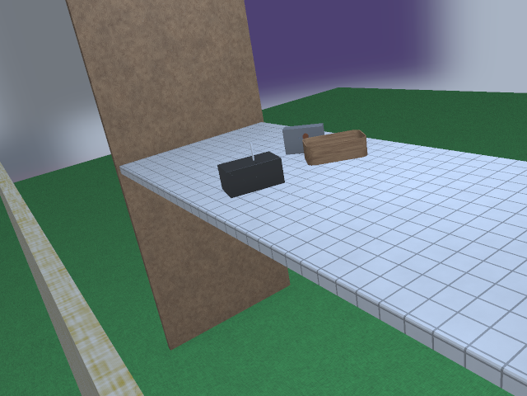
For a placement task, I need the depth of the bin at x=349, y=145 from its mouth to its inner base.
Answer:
Approximately 2.0 in
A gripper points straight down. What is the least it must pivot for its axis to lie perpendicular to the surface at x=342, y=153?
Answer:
Approximately 90 degrees
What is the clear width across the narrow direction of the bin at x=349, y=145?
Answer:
Approximately 3.7 in
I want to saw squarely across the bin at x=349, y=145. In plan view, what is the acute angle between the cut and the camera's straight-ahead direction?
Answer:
Approximately 3 degrees
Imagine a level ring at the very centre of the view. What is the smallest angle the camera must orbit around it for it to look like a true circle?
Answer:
Approximately 69 degrees
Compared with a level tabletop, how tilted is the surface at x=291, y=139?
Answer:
Approximately 90 degrees
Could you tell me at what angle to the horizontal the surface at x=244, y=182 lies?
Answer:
Approximately 90 degrees
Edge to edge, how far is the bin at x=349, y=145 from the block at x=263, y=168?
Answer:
Approximately 4.2 in
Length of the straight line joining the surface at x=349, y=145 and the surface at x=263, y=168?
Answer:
Approximately 10.4 in
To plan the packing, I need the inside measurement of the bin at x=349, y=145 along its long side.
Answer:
Approximately 6.4 in
